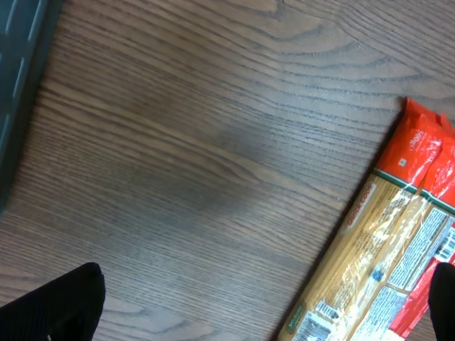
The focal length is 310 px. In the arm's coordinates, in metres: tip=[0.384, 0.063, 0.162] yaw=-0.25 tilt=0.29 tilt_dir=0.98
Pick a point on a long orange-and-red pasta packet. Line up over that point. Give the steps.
Long orange-and-red pasta packet: at (402, 237)
Where the gripper would land: (240, 173)
Error right in the image ≈ 0.132 m
Error up in the image ≈ -0.048 m
Image right, in the arm's axes = (cos(yaw), sin(yaw)) = (cos(-0.25), sin(-0.25)) = (0.969, -0.247)
Image up, in the arm's axes = (-sin(yaw), cos(yaw)) = (0.247, 0.969)
Move = error right · image right + error up · image up = 0.132 · (0.969, -0.247) + (-0.048) · (0.247, 0.969) = (0.116, -0.079) m
New position = tip + move = (0.384, 0.063) + (0.116, -0.079) = (0.500, -0.016) m
Distance to move = √(0.116² + (-0.079)²) = 0.140 m
Lined up already (within 0.02 m)? 0.140 ≥ 0.02, so no
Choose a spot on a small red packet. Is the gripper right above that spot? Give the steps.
Small red packet: at (452, 248)
Where the gripper would land: (240, 173)
Error right in the image ≈ 0.199 m
Error up in the image ≈ -0.071 m
Image right, in the arm's axes = (cos(yaw), sin(yaw)) = (cos(-0.25), sin(-0.25)) = (0.969, -0.247)
Image up, in the arm's axes = (-sin(yaw), cos(yaw)) = (0.247, 0.969)
Move = error right · image right + error up · image up = 0.199 · (0.969, -0.247) + (-0.071) · (0.247, 0.969) = (0.175, -0.118) m
New position = tip + move = (0.384, 0.063) + (0.175, -0.118) = (0.559, -0.055) m
Distance to move = √(0.175² + (-0.118)²) = 0.211 m
Lined up (within 0.02 m)? 0.211 ≥ 0.02, so no
